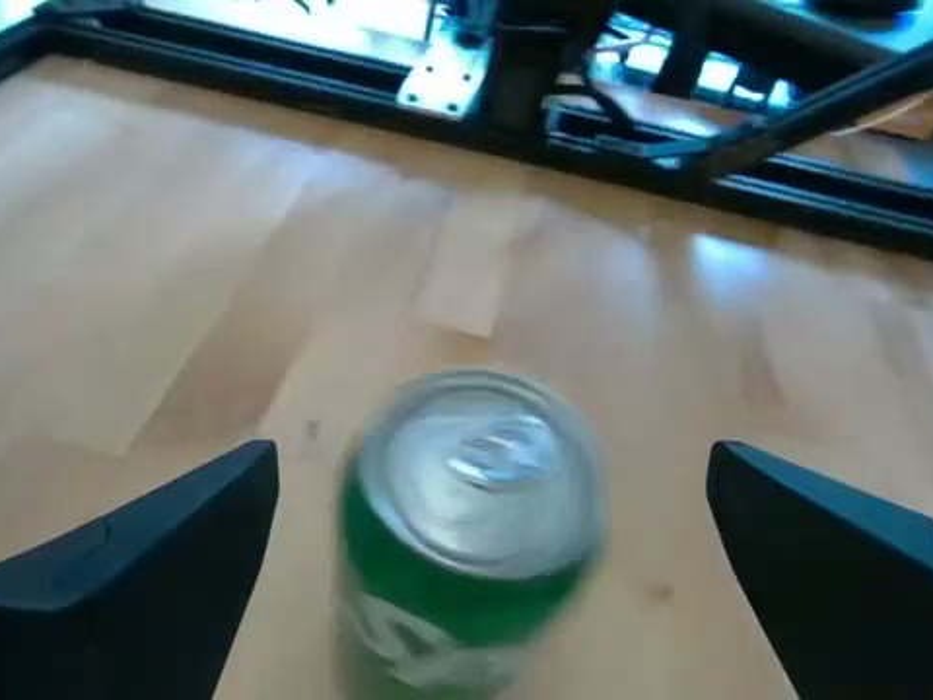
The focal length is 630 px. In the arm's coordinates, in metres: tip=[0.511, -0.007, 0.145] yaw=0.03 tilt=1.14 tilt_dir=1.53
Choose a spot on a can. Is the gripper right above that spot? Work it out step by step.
Can: at (473, 516)
Where the gripper would land: (455, 560)
Error right in the picture ~ 0.003 m
Error up in the picture ~ 0.009 m
Picture right, in the arm's axes = (cos(yaw), sin(yaw)) = (cos(0.03), sin(0.03)) = (1.000, 0.030)
Picture up, in the arm's axes = (-sin(yaw), cos(yaw)) = (-0.030, 1.000)
Move = error right * picture right + error up * picture up = 0.003 * (1.000, 0.030) + 0.009 * (-0.030, 1.000) = (0.003, 0.009) m
New position = tip + move = (0.511, -0.007) + (0.003, 0.009) = (0.514, 0.002) m
Length of the move = sqrt(0.003**2 + 0.009**2) = 0.009 m
Lined up (within 0.02 m)? 0.009 < 0.02, so yes
